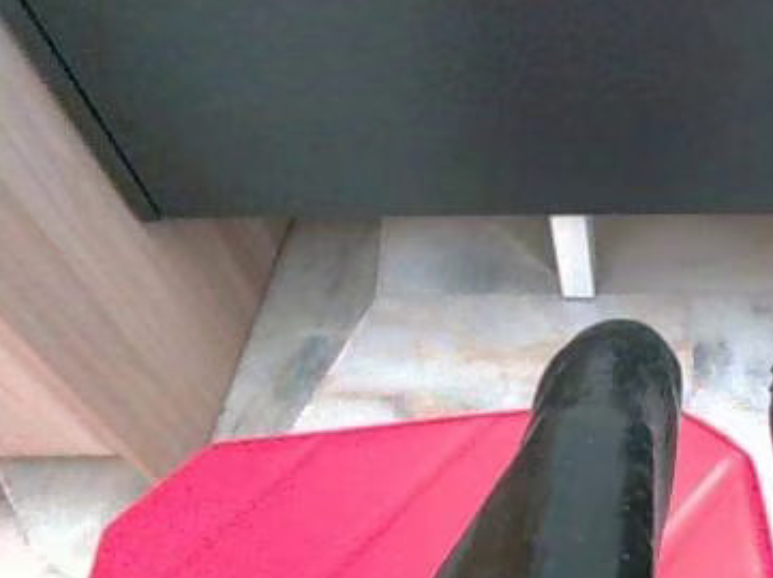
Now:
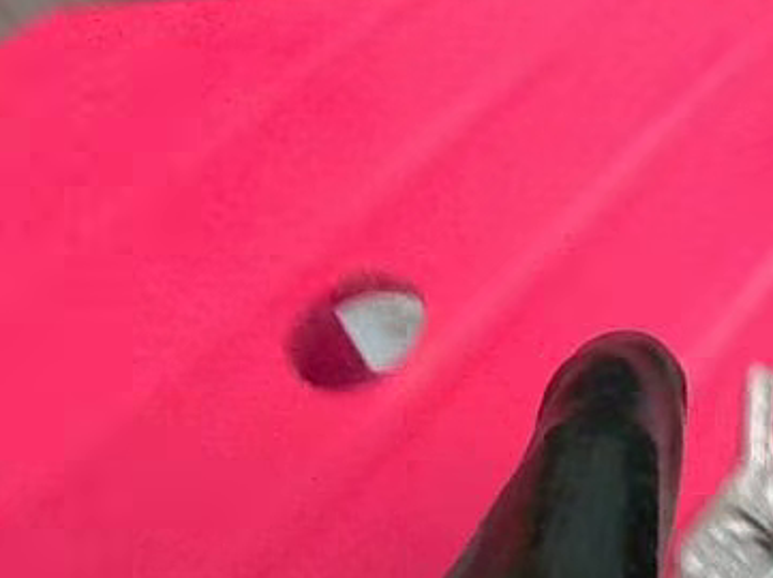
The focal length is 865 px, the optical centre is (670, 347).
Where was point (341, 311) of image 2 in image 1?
out of view
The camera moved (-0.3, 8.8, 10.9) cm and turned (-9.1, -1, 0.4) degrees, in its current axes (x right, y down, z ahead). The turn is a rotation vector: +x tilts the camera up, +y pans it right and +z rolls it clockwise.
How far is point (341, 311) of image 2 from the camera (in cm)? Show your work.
In image 1: out of view, so can't triangulate
Depth ≈ 22.2 cm
